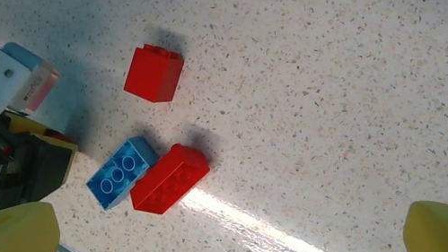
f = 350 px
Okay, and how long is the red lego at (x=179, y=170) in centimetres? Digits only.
6.7
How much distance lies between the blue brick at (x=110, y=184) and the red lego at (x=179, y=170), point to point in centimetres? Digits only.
7.9
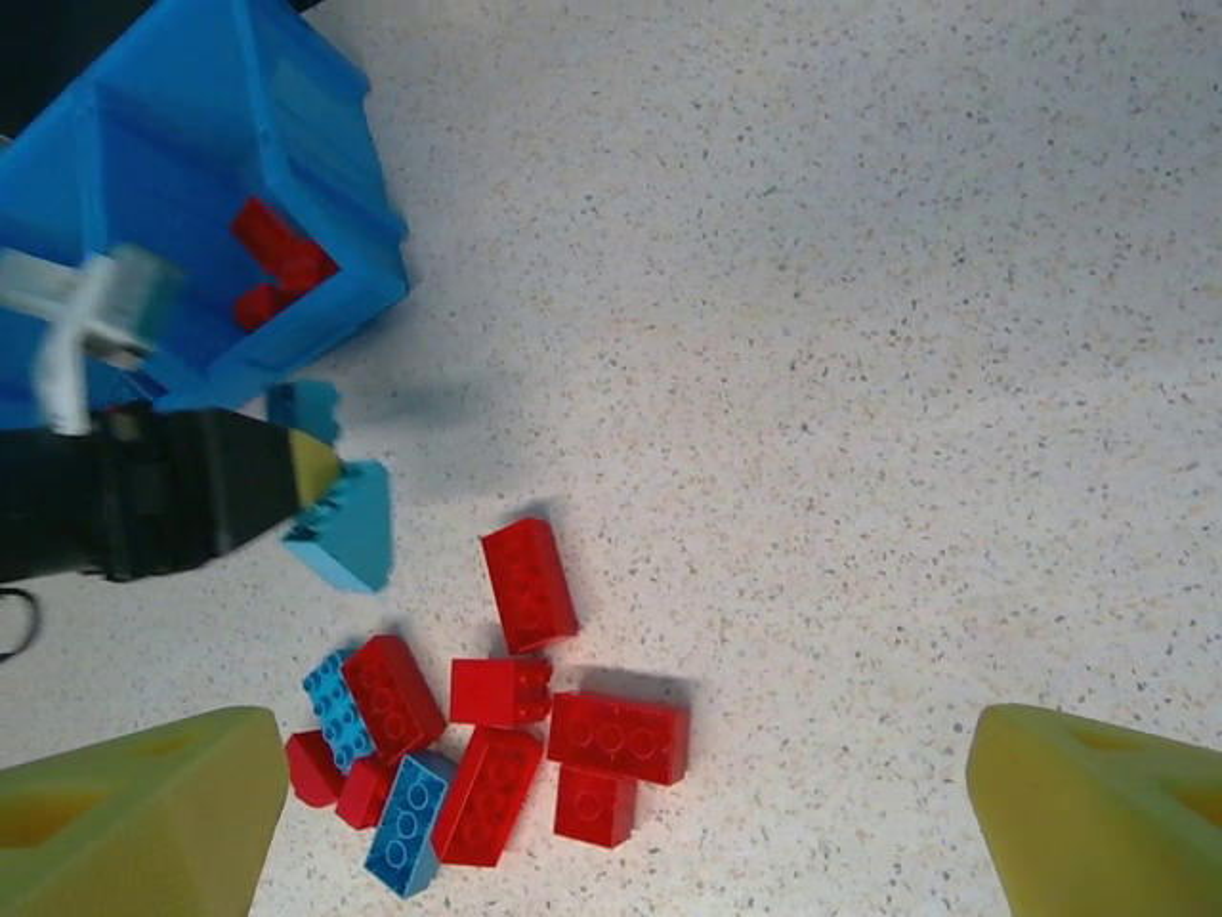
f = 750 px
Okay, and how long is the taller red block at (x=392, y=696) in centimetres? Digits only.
6.7
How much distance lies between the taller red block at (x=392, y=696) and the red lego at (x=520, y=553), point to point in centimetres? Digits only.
10.8
